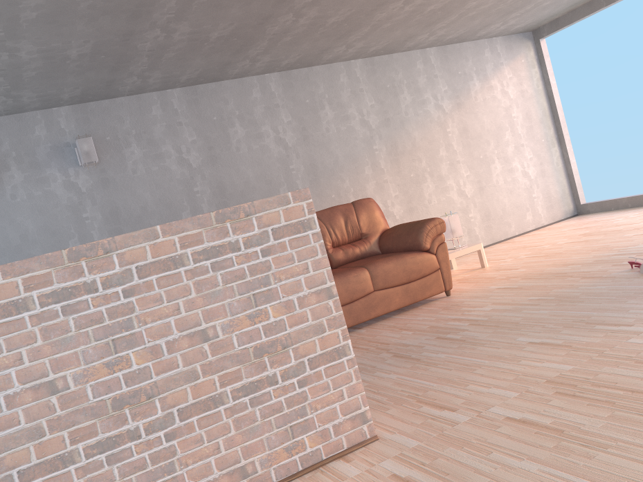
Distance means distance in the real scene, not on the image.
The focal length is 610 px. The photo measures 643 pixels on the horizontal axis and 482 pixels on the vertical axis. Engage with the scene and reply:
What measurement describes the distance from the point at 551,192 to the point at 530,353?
5404 millimetres

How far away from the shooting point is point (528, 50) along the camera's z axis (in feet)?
26.1

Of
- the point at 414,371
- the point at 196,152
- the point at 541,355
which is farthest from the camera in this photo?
the point at 196,152

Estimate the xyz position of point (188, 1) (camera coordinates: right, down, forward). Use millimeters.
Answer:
(-852, -1535, 3931)

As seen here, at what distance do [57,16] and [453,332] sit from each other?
305cm

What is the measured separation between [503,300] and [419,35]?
3412 millimetres

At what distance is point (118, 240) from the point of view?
211cm

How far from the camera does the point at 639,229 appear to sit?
5751mm

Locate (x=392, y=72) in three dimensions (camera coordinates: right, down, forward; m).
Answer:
(0.81, -1.92, 7.03)

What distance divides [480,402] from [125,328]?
1.48 m

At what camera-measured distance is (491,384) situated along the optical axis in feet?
9.08

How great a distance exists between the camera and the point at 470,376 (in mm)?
2946

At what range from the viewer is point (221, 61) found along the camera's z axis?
18.0ft

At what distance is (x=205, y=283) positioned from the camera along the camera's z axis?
223 cm

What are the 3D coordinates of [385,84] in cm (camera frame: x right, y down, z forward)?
(73, -177, 699)

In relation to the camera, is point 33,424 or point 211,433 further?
point 211,433

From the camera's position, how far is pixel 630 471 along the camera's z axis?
1770 millimetres

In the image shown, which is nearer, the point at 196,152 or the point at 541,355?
the point at 541,355

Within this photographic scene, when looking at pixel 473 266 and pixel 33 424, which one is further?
pixel 473 266

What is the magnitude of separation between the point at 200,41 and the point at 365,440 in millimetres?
3484

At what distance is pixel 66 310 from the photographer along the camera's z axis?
202 centimetres

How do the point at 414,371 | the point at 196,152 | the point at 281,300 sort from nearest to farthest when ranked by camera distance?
the point at 281,300 < the point at 414,371 < the point at 196,152

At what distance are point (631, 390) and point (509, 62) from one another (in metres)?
6.30
